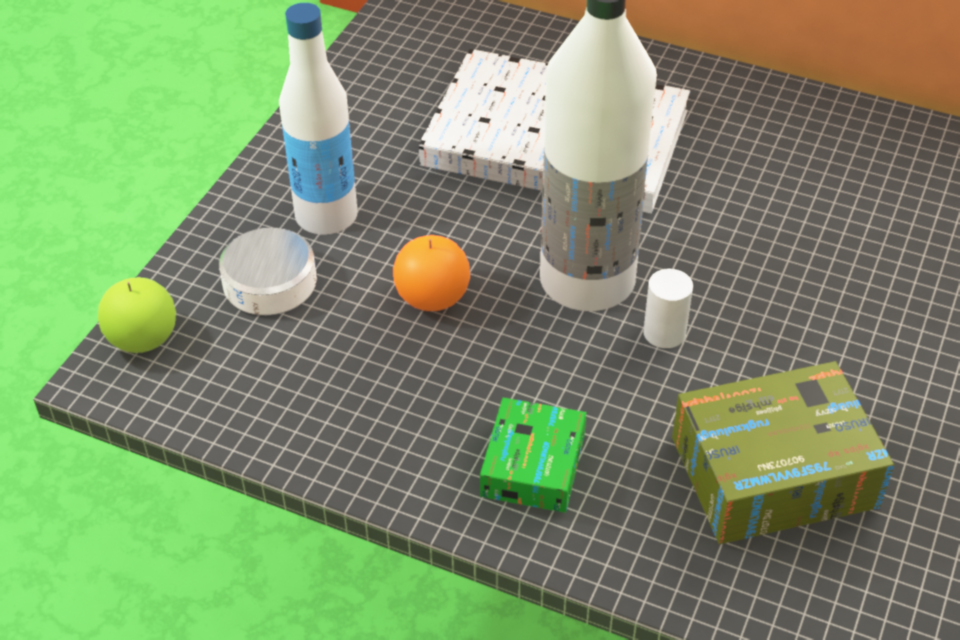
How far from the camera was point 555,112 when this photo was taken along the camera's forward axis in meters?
1.163

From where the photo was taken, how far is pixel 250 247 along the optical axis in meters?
1.313

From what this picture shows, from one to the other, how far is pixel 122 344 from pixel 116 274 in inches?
38.87

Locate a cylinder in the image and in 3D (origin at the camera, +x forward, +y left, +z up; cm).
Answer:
(667,308), at (123.6, -16.0, 1.0)

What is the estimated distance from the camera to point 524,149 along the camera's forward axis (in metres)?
1.415

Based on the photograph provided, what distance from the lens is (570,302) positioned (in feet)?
4.271

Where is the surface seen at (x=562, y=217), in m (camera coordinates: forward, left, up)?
(1.234, -0.070, 0.087)

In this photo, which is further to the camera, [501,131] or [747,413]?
[501,131]

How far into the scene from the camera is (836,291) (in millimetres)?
1319

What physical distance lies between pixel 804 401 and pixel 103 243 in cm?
138.6

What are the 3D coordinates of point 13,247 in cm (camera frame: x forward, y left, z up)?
(223.8, 72.0, 11.2)

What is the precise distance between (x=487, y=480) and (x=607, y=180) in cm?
26.4

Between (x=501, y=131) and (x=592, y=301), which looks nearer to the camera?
(x=592, y=301)

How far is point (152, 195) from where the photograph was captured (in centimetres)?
231.6

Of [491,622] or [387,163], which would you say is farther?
[491,622]

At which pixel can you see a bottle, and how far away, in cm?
(316, 129), 128.0 cm

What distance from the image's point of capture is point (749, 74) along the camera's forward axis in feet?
5.035

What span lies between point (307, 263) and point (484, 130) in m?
0.250

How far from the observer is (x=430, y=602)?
1.804 m
